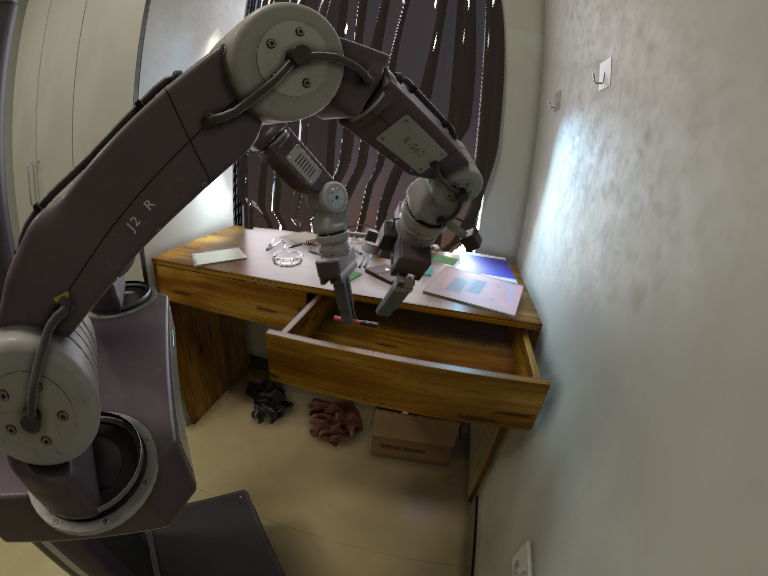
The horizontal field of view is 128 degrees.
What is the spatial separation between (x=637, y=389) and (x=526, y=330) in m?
0.479

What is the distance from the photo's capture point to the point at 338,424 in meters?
1.342

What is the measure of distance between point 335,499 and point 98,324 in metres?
0.986

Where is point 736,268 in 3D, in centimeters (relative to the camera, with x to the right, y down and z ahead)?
(30.5, -1.7, 18.5)

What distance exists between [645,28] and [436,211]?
44.4 cm

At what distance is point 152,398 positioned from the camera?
296 millimetres

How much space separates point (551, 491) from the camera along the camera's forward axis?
0.483 metres

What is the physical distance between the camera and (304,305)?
2.936 ft

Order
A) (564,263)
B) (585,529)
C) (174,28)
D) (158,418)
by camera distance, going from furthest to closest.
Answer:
(174,28) > (564,263) > (585,529) > (158,418)

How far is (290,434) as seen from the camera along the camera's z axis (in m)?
1.319

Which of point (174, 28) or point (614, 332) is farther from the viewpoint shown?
point (174, 28)

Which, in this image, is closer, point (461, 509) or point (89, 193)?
point (89, 193)

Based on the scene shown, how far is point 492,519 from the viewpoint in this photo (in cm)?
76.8

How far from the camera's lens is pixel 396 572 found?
2.626 ft

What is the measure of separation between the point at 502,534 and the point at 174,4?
1.822 m

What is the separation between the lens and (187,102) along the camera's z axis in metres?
0.162

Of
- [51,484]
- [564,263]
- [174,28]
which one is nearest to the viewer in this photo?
[51,484]

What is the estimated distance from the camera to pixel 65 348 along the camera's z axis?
5.68 inches

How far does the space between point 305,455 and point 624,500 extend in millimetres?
1193

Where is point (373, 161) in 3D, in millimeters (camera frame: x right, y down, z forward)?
(-43, -524, 1359)

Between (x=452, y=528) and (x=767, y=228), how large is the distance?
3.915 ft

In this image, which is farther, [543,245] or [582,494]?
[543,245]

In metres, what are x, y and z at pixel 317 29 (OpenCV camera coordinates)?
(-0.046, -0.178, 0.187)
